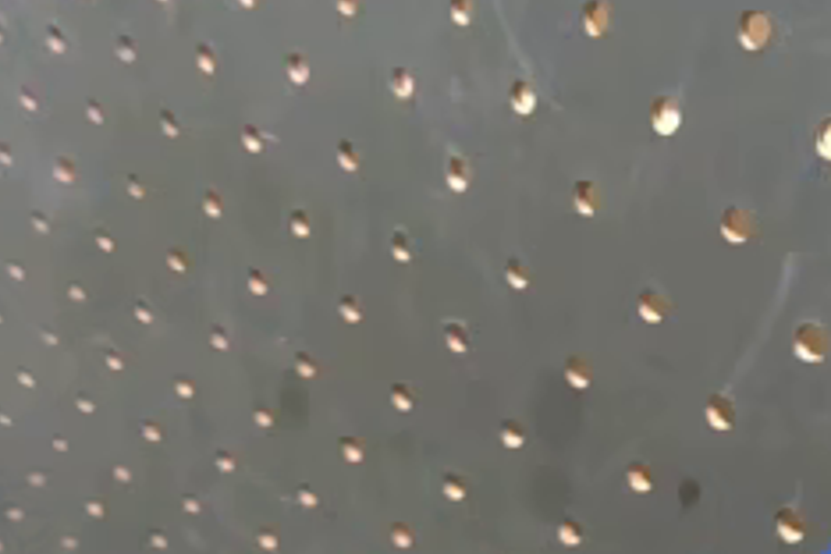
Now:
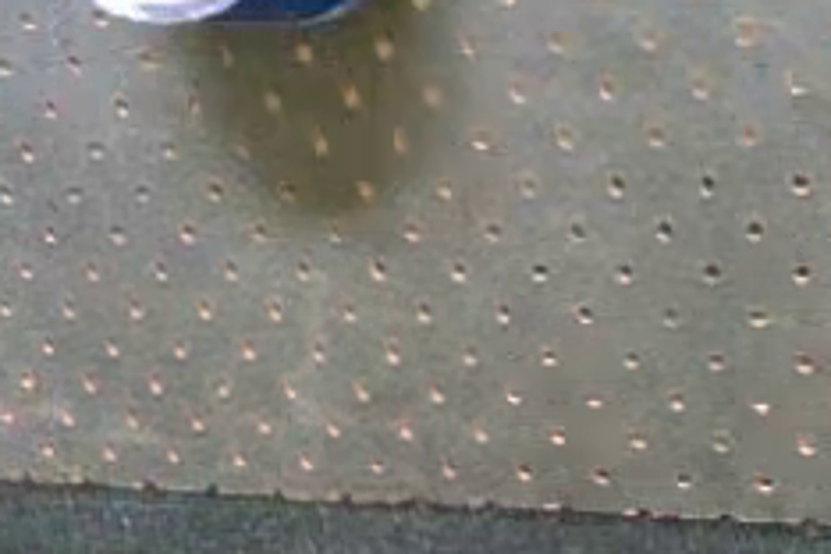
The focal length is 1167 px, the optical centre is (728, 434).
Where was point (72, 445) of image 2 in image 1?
out of view
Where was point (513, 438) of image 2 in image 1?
out of view
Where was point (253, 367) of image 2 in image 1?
out of view
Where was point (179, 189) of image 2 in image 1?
out of view
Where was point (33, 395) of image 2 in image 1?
out of view
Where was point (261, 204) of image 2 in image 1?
out of view
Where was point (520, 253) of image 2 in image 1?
out of view
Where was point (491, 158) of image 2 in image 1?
out of view
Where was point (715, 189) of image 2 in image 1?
out of view
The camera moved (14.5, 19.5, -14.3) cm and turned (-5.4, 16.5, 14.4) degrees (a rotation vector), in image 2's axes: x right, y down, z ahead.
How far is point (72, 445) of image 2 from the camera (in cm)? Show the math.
Match in image 1: out of view, so can't triangulate
Estimated depth ≈ 40.9 cm
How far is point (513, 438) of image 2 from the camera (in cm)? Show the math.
Match in image 1: out of view, so can't triangulate
Estimated depth ≈ 36.8 cm
